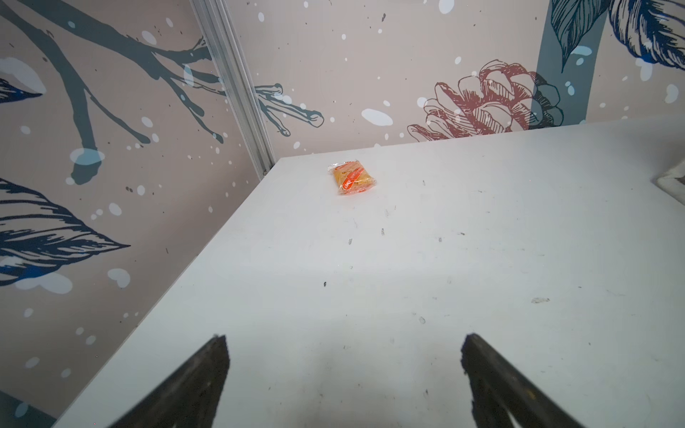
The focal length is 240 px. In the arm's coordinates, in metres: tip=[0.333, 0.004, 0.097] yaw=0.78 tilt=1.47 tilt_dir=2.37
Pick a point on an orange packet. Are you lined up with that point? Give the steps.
Orange packet: pixel (352, 182)
Spot straight below the gripper: below the picture
Error right in the picture ≈ 0.006 m
Error up in the picture ≈ 0.271 m
Picture right, in the arm's axes = (cos(yaw), sin(yaw)) = (cos(0.78), sin(0.78)) = (0.711, 0.703)
Picture up, in the arm's axes = (-sin(yaw), cos(yaw)) = (-0.703, 0.711)
Move = error right × picture right + error up × picture up = 0.006 × (0.711, 0.703) + 0.271 × (-0.703, 0.711) = (-0.186, 0.197) m
Goal = tip + move = (0.333, 0.004) + (-0.186, 0.197) = (0.147, 0.201) m
Distance to move = √((-0.186)² + 0.197²) = 0.271 m
Lined up (within 0.02 m)? 0.271 ≥ 0.02, so no
